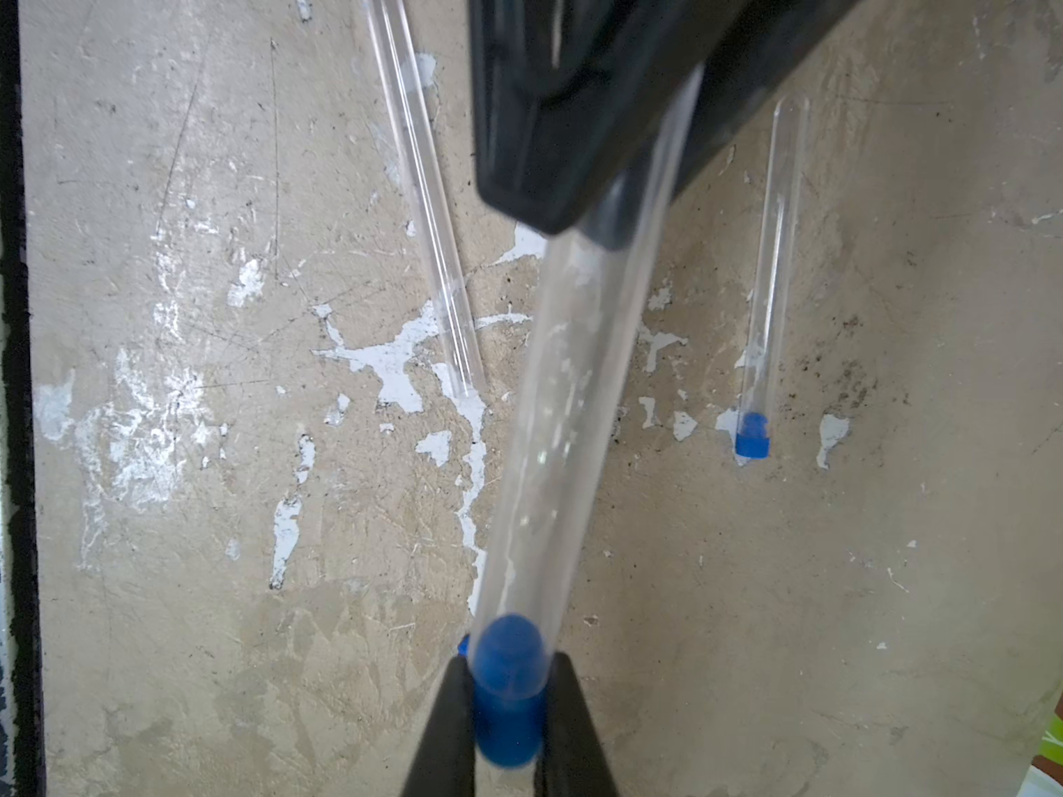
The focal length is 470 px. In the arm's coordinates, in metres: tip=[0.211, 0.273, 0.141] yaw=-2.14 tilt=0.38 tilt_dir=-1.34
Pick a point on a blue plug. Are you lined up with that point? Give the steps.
Blue plug: at (753, 436)
Spot straight below the gripper: (503, 684)
Gap right in the image ~ 0.166 m
Gap up in the image ~ 0.014 m
Image right, in the arm's axes = (cos(yaw), sin(yaw)) = (cos(-2.14), sin(-2.14)) = (-0.539, -0.842)
Image up, in the arm's axes = (-sin(yaw), cos(yaw)) = (0.842, -0.539)
Move = gap right * image right + gap up * image up = 0.166 * (-0.539, -0.842) + 0.014 * (0.842, -0.539) = (-0.078, -0.147) m
Goal = tip + move = (0.211, 0.273) + (-0.078, -0.147) = (0.133, 0.126) m
Length of the move = sqrt((-0.078)**2 + (-0.147)**2) = 0.166 m
Lined up (within 0.02 m)? 0.166 >= 0.02, so no
